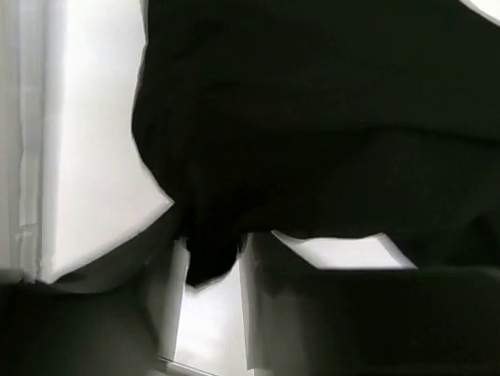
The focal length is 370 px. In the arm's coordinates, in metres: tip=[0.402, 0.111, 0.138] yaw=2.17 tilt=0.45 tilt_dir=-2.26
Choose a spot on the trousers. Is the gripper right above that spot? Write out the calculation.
Trousers: at (326, 110)
Going straight down, the gripper lands at: (211, 211)
Gap right in the image ≈ 0.052 m
Gap up in the image ≈ 0.019 m
Image right, in the arm's axes = (cos(yaw), sin(yaw)) = (cos(2.17), sin(2.17)) = (-0.564, 0.826)
Image up, in the arm's axes = (-sin(yaw), cos(yaw)) = (-0.826, -0.564)
Move = gap right × image right + gap up × image up = 0.052 × (-0.564, 0.826) + 0.019 × (-0.826, -0.564) = (-0.045, 0.032) m
New position = tip + move = (0.402, 0.111) + (-0.045, 0.032) = (0.357, 0.143) m
Length of the move = √((-0.045)² + 0.032²) = 0.055 m
Lined up (within 0.02 m)? 0.055 ≥ 0.02, so no
